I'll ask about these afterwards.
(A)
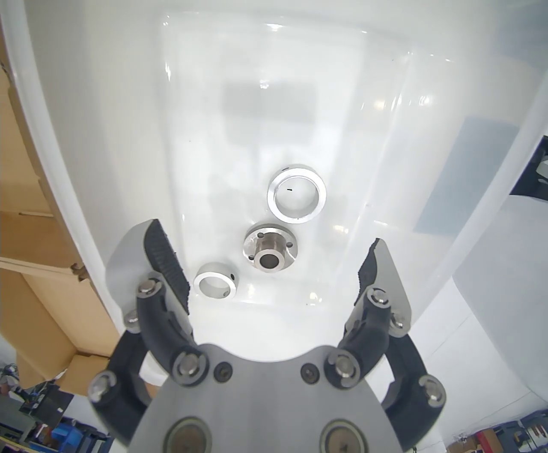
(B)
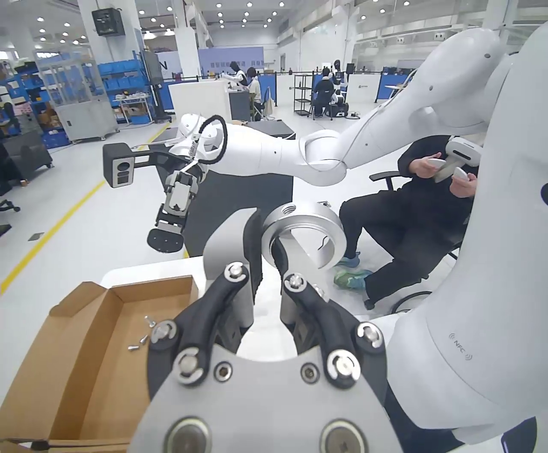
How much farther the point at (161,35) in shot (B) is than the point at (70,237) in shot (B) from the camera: 374.8 centimeters.
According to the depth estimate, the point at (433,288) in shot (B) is 130.0 centimeters from the camera.
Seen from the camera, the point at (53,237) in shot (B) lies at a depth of 192.4 centimeters.
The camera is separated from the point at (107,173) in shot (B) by 29.9 centimeters.
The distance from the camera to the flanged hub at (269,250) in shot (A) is 18.7 centimeters.
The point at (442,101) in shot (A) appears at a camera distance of 14.1 centimeters.
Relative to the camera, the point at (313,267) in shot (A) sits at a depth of 22.6 centimeters.
